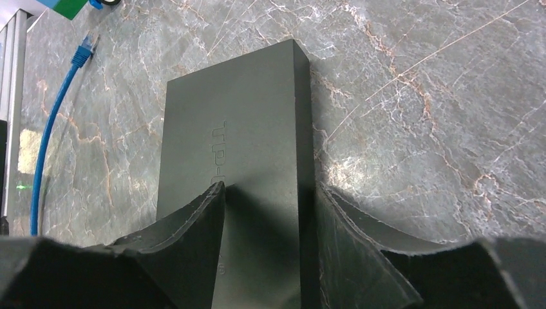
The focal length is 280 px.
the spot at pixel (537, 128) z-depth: 115 mm
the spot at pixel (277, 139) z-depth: 145 mm
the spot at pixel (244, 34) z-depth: 206 mm
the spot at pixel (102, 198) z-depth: 251 mm
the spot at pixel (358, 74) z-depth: 157 mm
